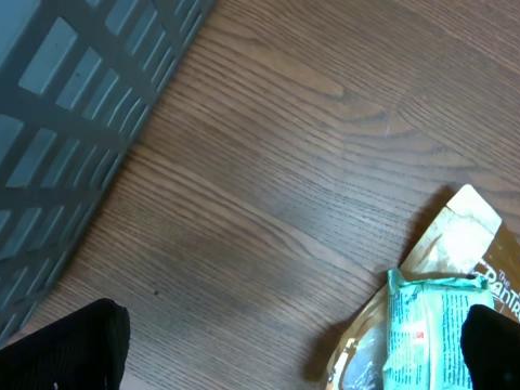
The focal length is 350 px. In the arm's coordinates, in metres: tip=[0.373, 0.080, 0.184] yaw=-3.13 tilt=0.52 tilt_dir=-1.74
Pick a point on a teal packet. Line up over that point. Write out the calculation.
Teal packet: at (429, 303)
Going straight down, the gripper lands at: (267, 249)
Offset right in the image ~ 0.114 m
Offset up in the image ~ -0.034 m
Image right, in the arm's axes = (cos(yaw), sin(yaw)) = (cos(-3.13), sin(-3.13)) = (-1.000, -0.012)
Image up, in the arm's axes = (-sin(yaw), cos(yaw)) = (0.012, -1.000)
Move = offset right * image right + offset up * image up = 0.114 * (-1.000, -0.012) + (-0.034) * (0.012, -1.000) = (-0.114, 0.033) m
Goal = tip + move = (0.373, 0.080) + (-0.114, 0.033) = (0.259, 0.113) m
Length of the move = sqrt((-0.114)**2 + 0.033**2) = 0.119 m
Lined up before moving (within 0.02 m)? 0.119 >= 0.02, so no
